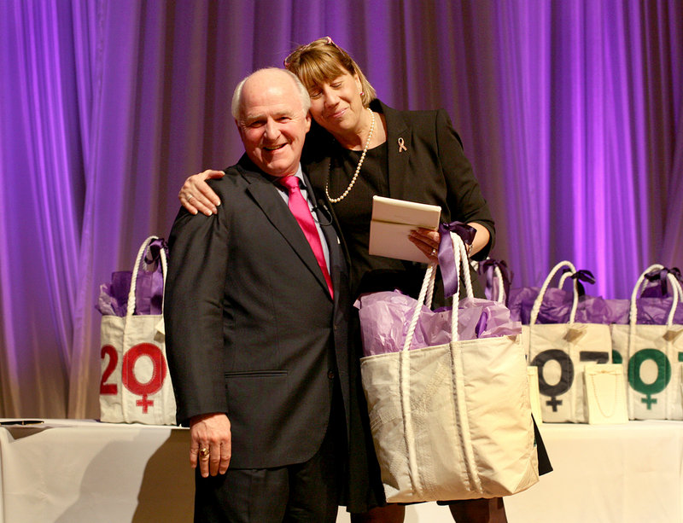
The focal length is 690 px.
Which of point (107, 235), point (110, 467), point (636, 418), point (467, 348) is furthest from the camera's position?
point (107, 235)

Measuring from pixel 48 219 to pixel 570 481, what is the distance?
280 cm

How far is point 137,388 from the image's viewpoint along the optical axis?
247 cm

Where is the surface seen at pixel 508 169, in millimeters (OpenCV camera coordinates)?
(891, -492, 3682)

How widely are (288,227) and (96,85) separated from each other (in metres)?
2.51

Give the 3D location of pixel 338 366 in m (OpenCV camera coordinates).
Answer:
(-0.01, 0.24, 1.57)

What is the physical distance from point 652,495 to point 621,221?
1736 millimetres

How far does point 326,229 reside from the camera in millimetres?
1708

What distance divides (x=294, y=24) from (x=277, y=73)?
2.21 metres

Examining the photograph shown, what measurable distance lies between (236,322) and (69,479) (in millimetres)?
1238

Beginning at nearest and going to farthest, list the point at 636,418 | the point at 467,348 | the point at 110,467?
the point at 467,348, the point at 110,467, the point at 636,418

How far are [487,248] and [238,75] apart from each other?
2217 mm

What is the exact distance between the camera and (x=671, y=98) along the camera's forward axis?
3.80 metres

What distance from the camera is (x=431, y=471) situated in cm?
145

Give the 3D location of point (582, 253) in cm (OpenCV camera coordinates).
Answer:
(130, -4, 371)

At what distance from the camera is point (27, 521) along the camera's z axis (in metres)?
2.33

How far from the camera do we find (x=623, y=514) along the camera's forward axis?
93.4 inches

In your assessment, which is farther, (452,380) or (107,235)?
(107,235)

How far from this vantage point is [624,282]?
369 centimetres

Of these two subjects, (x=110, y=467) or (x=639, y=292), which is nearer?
(x=110, y=467)

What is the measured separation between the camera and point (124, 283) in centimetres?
257

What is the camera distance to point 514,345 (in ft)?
4.75

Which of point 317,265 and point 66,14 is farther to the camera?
point 66,14
